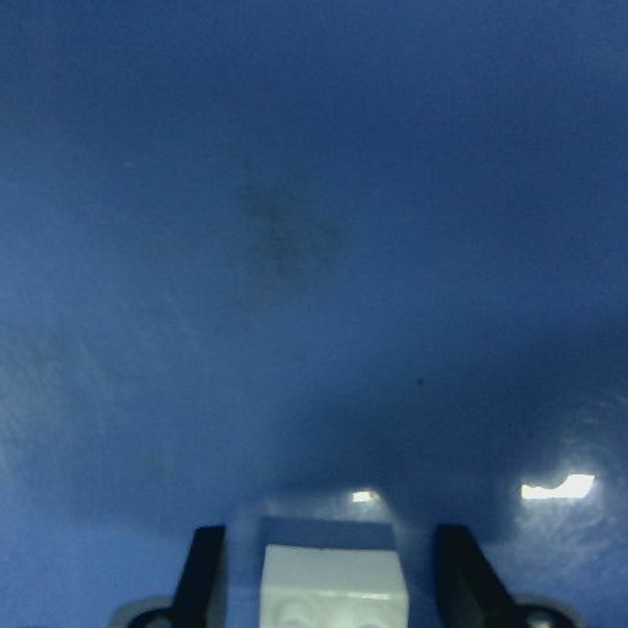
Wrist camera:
I need to move sideways to line up with the held block at (x=335, y=594), and the move is 0.2 cm left.
